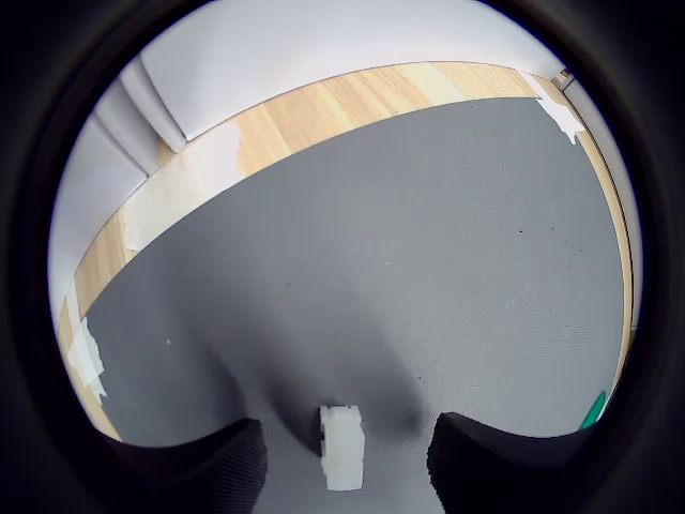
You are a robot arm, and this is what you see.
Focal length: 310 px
For this image, determine the depth of the white terminal near (343, 448). Give it in centimeters. A rough figure will do. Write numbers in words.
seven centimetres
From the camera, how far is the spot at pixel (234, 208), in centimeters? A rough figure will do. Write numbers in words.
nine centimetres
Find the depth of the spot at pixel (305, 444). Give it in centimeters. A rough figure will do. Write numbers in words.
eight centimetres
Find the distance between the spot at pixel (421, 64) and the camera. Give it in centimeters. A rough figure will do. Write numbers in words.
eleven centimetres
